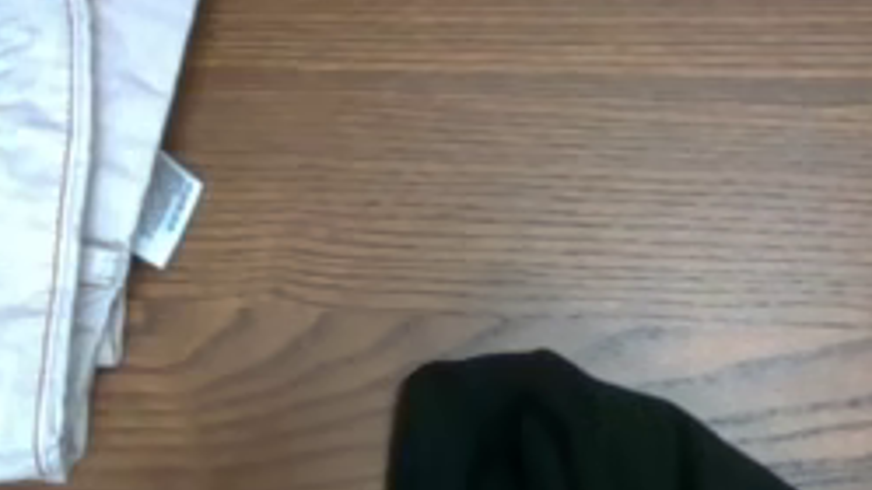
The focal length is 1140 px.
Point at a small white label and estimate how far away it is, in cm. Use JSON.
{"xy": [169, 201], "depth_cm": 41.0}
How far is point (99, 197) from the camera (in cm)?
36.6
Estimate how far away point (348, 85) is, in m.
0.421
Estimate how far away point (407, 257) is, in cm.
41.4
